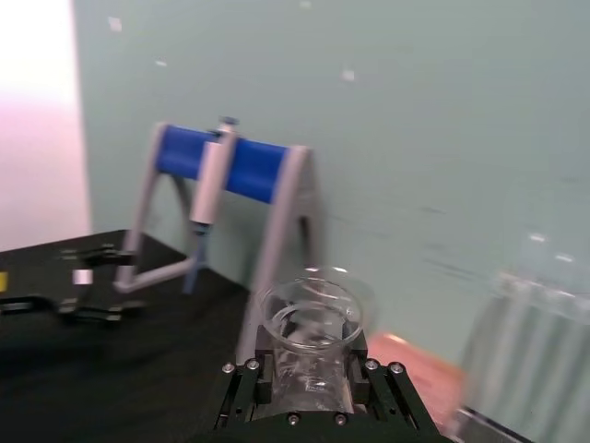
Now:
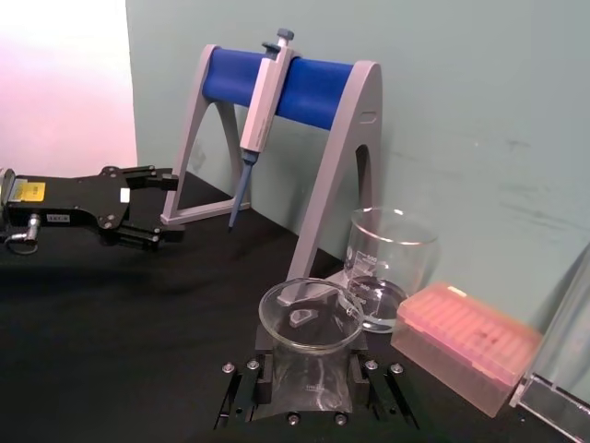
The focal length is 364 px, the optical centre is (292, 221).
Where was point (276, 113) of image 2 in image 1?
[225, 189]
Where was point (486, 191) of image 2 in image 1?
[410, 250]
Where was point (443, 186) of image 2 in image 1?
[376, 246]
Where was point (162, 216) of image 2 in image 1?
[120, 284]
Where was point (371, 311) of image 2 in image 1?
hidden
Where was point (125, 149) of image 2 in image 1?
[77, 209]
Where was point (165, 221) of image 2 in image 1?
[123, 288]
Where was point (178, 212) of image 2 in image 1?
[135, 278]
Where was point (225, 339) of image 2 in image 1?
[185, 406]
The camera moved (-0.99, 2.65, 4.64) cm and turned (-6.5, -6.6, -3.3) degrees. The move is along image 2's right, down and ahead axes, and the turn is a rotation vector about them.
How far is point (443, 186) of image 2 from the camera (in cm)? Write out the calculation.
Match in image 1: (376, 246)
Lens distortion: small
With the camera's turn undone = (376, 246) rotated by (6.5, 6.6, 3.3) degrees = (421, 211)
Disparity in y = 211 - 186 = 25 px
Pixels from centre = 211 - 221 = -10 px
Depth = (focal length * move down - pixels from centre * move ahead) / disparity = (364 * 2.65 - (-10) * 4.64) / 25 = (964.6 - (-46.4)) / 25 = 1011 / 25 = 40.4 cm
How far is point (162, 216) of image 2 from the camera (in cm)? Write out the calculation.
Match in image 1: (120, 284)
Lens distortion: small
With the camera's turn undone = (120, 284) rotated by (6.5, 6.6, 3.3) degrees = (169, 232)
Disparity in y = 232 - 216 = 16 px
Pixels from centre = 232 - 221 = 11 px
Depth = (focal length * move down - pixels from centre * move ahead) / disparity = (364 * 2.65 - 11 * 4.64) / 16 = (964.6 - 51.04) / 16 = 913.56 / 16 = 57.1 cm
